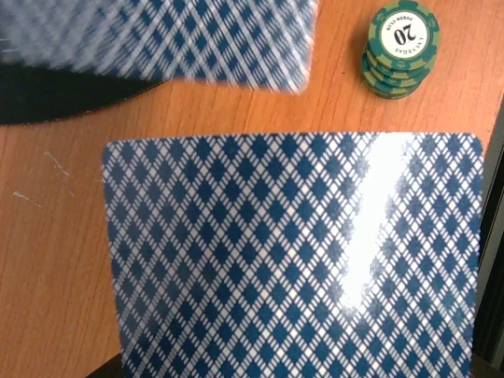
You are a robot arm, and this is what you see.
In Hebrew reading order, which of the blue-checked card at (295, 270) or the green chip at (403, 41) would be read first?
the green chip
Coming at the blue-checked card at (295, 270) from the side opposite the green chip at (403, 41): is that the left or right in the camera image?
left
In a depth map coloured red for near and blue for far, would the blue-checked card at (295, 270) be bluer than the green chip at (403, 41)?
no
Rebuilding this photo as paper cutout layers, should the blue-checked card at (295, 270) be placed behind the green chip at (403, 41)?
no
